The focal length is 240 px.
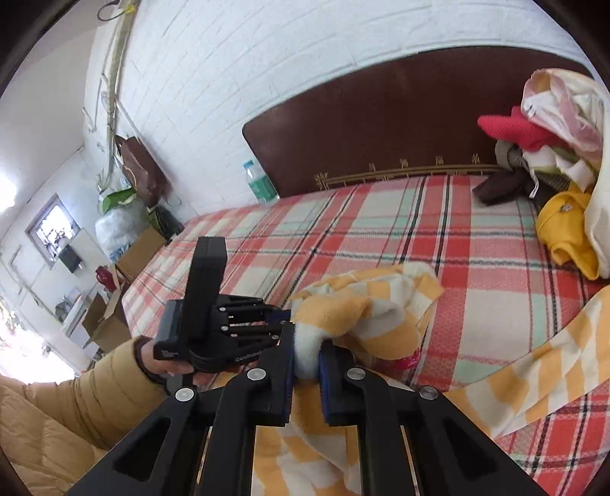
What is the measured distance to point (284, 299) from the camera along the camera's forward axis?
13.67 inches

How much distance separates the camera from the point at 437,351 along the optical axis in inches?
7.41

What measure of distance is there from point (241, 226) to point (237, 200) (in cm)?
25.2

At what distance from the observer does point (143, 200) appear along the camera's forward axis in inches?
41.78

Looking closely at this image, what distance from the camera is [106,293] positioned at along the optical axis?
1.439m

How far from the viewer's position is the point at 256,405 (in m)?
0.066

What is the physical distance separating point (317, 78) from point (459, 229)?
0.407 meters

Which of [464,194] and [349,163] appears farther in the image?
[349,163]

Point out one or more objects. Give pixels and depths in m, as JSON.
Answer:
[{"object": "bottle", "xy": [259, 183], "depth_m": 0.658}]

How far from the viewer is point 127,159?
82.9 cm

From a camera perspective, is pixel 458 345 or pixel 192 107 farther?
pixel 192 107

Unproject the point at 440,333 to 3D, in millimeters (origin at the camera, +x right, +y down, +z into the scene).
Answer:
(133, 65, 199)

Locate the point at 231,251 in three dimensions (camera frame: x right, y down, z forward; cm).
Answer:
(-18.8, -4.1, 57.1)

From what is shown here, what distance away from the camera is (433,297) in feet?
0.689

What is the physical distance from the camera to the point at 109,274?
1427mm

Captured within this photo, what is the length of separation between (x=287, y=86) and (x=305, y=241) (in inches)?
14.51

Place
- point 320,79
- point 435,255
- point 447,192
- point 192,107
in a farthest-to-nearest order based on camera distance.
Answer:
1. point 192,107
2. point 320,79
3. point 447,192
4. point 435,255

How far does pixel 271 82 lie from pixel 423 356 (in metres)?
0.600
